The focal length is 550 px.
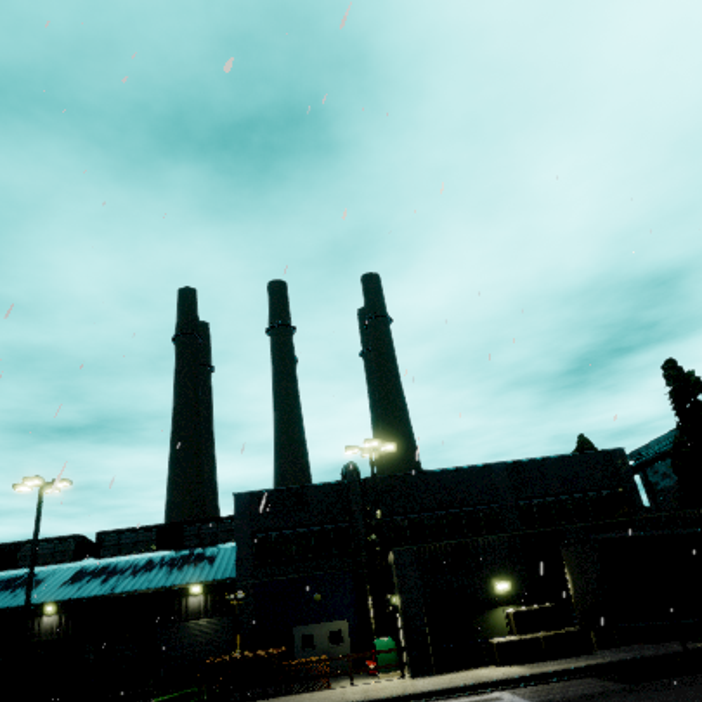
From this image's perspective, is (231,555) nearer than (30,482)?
No

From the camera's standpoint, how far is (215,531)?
4301cm

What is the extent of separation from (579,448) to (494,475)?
25.9 meters

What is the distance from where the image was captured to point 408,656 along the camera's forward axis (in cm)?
2362

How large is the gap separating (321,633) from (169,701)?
8324 millimetres

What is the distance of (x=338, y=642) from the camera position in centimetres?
3107

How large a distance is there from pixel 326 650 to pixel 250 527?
7.80m

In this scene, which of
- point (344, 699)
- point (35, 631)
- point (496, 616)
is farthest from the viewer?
point (35, 631)

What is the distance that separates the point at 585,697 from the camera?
16.1 m

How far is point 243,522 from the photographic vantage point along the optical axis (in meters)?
33.1

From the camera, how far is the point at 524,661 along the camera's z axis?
22857 millimetres

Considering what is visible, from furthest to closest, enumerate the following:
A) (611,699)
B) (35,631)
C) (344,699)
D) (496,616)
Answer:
(35,631), (496,616), (344,699), (611,699)

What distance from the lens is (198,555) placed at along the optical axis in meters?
38.2

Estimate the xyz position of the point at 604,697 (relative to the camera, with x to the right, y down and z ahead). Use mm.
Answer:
(6920, 9507, 15689)

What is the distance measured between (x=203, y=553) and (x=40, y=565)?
13.2 meters

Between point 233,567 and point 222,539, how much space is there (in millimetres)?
8264

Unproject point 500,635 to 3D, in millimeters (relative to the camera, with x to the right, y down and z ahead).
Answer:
(6356, 12193, 24390)

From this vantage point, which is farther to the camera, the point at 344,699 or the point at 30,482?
the point at 30,482

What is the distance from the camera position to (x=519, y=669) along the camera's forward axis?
21.5 m

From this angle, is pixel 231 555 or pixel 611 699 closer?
pixel 611 699

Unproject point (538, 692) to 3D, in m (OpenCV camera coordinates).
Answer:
(5.83, 10.69, 17.88)

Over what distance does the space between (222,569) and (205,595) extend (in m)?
4.99

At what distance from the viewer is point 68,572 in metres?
37.2
